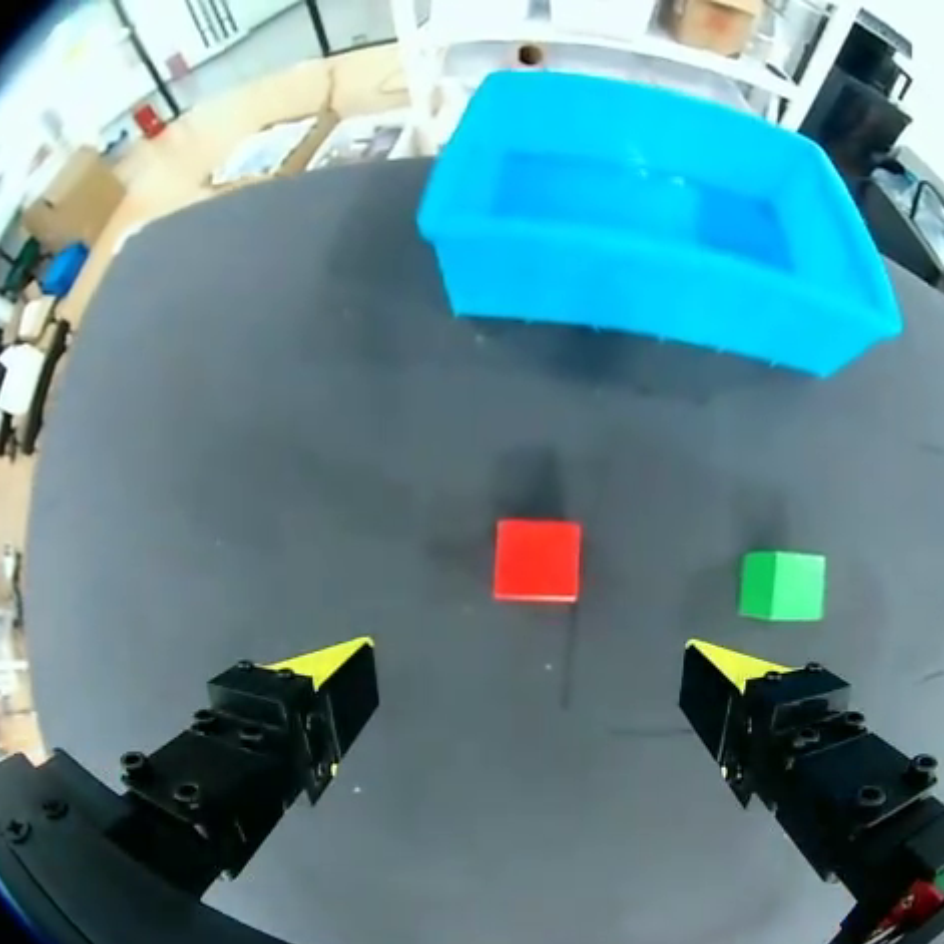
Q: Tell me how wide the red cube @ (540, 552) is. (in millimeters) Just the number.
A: 31
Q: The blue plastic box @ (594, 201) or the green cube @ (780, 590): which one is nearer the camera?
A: green cube
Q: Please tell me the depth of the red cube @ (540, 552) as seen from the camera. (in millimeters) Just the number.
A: 154
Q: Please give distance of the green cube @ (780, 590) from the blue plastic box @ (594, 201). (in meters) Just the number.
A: 0.244
